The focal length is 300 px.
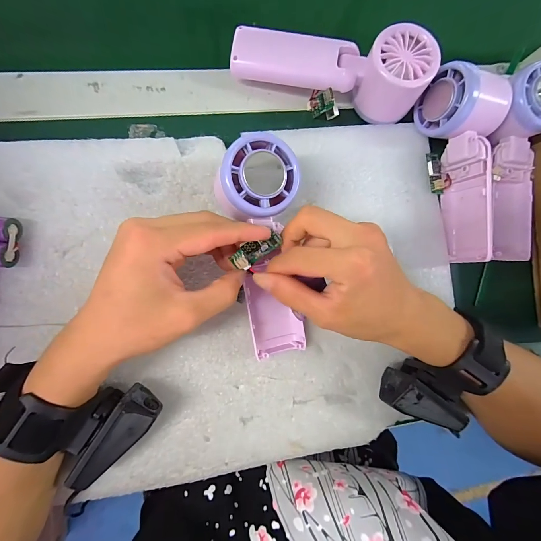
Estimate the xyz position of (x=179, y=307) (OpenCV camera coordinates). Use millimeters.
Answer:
(-53, 22, 175)

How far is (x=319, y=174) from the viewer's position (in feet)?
0.882

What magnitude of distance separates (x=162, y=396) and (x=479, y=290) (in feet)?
1.005

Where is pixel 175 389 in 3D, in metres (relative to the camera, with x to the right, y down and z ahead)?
(-0.077, 0.096, 0.241)

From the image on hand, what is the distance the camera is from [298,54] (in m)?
0.252

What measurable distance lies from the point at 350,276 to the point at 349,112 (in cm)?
18.8

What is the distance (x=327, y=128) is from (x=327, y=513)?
0.303m

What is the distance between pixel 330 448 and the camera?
25.2cm

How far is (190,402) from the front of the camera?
24.2cm

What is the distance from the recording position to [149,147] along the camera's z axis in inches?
9.84

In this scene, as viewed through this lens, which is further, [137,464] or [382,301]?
[137,464]

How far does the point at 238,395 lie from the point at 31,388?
139 millimetres

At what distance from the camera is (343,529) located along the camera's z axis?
0.193m

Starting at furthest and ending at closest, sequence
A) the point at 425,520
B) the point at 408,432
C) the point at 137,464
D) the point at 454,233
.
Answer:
the point at 408,432
the point at 454,233
the point at 137,464
the point at 425,520

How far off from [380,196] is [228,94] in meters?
0.167

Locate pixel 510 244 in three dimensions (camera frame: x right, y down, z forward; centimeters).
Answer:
(23.3, -2.5, 28.9)

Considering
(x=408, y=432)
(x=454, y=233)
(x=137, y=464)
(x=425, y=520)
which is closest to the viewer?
(x=425, y=520)

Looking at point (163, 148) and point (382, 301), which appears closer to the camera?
point (382, 301)

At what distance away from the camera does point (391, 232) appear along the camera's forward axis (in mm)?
273

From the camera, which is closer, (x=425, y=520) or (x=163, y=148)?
(x=425, y=520)

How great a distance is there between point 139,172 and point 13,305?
14.1 cm

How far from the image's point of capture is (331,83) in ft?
0.822

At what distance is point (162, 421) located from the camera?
0.238 metres
